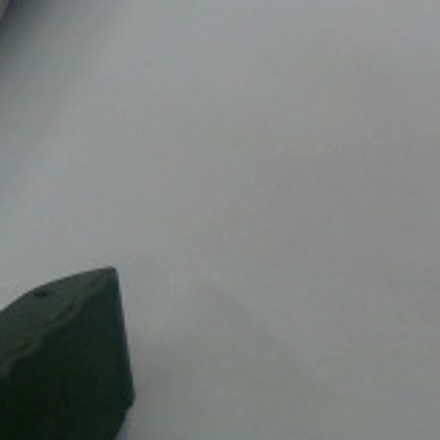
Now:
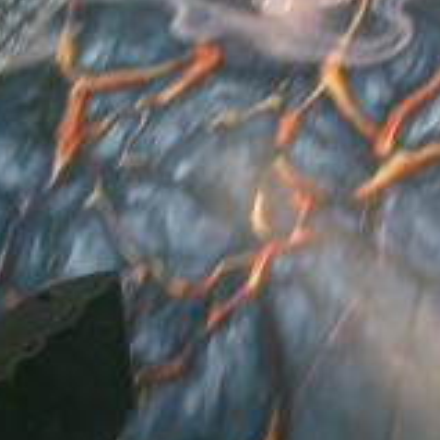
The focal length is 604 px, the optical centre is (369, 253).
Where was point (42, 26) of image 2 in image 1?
out of view
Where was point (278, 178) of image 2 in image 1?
out of view
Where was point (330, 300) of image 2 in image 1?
out of view
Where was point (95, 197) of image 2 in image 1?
out of view
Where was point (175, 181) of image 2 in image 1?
out of view
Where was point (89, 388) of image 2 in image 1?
on the gripper
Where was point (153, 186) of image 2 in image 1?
out of view
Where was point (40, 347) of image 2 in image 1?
on the gripper
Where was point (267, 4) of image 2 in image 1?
out of view
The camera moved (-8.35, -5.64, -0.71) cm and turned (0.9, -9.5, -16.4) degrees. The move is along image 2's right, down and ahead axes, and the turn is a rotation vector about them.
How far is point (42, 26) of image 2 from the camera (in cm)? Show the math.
Same point in image 1: out of view, so can't triangulate
Estimated depth ≈ 14.9 cm
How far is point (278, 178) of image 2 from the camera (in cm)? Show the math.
Same point in image 1: out of view, so can't triangulate
Estimated depth ≈ 12.6 cm
